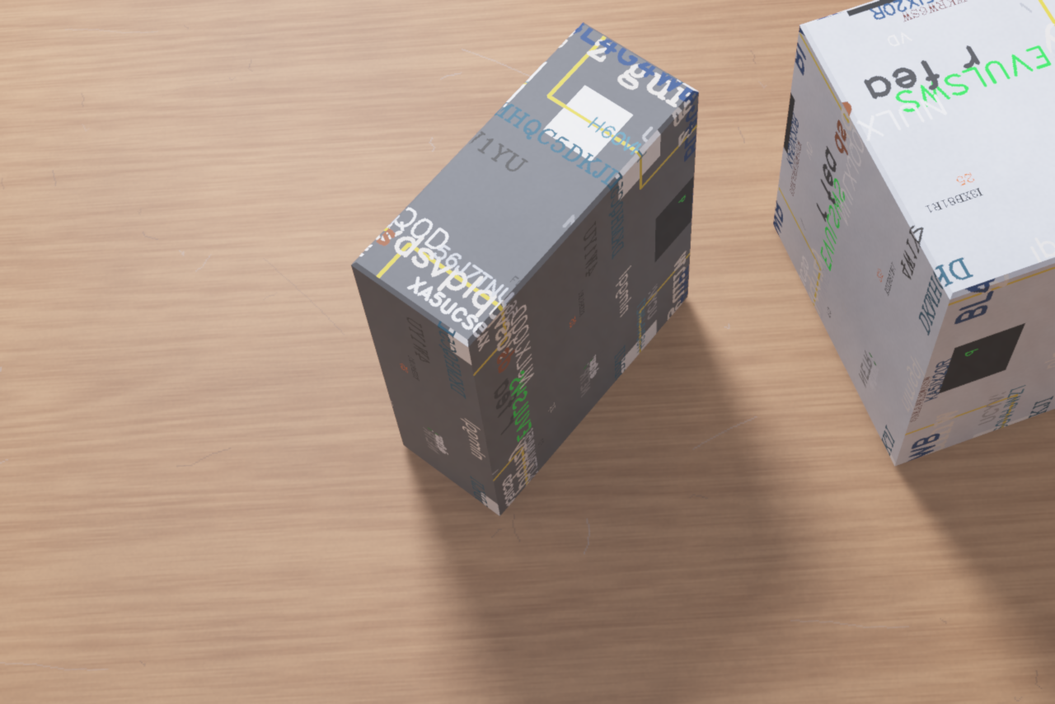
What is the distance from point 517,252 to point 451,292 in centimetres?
1.5

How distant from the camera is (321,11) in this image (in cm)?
45.4

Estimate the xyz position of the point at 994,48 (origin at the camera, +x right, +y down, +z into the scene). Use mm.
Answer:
(93, -60, 341)

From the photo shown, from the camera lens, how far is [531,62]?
44.3 centimetres

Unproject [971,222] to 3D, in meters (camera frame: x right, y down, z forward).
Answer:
(0.083, -0.024, 0.323)

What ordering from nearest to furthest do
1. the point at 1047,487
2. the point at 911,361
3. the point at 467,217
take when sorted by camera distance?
1. the point at 467,217
2. the point at 911,361
3. the point at 1047,487

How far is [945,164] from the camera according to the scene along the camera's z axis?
0.330m

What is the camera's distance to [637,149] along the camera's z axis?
329 millimetres

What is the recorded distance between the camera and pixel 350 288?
1.361ft

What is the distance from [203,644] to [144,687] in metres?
0.015

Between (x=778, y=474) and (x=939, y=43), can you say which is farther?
(x=778, y=474)

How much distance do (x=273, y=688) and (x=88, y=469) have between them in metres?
0.070

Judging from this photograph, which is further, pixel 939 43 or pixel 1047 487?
pixel 1047 487

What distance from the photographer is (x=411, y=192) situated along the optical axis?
426 mm

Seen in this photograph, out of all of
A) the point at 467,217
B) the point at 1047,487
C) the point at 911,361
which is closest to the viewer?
the point at 467,217

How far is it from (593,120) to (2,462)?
16.5 cm

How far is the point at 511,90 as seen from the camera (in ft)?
1.440

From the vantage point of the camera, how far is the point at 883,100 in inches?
13.27

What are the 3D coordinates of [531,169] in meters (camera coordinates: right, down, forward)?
(0.001, -0.035, 0.328)

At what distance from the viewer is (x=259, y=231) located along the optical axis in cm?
42.4

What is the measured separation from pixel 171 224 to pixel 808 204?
15.7 cm

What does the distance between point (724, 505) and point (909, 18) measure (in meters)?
0.113
